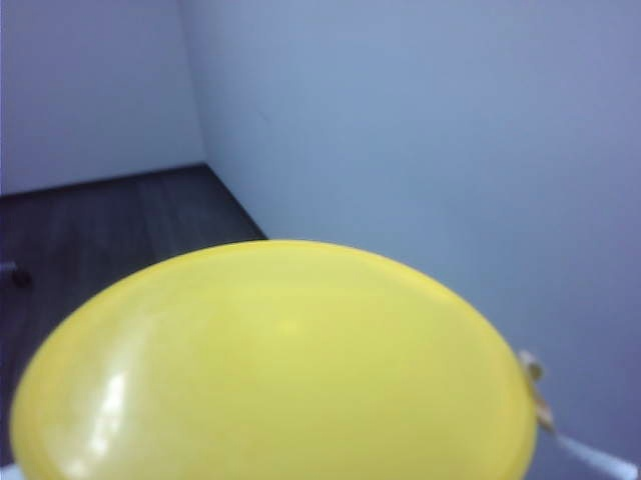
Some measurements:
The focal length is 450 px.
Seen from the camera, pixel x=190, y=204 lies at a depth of 247.5 centimetres.
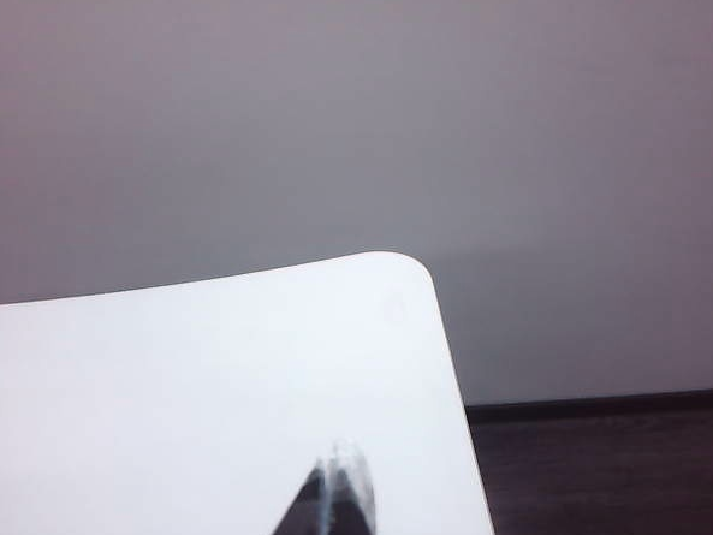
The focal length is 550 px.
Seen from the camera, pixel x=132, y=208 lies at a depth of 83.4 centimetres.
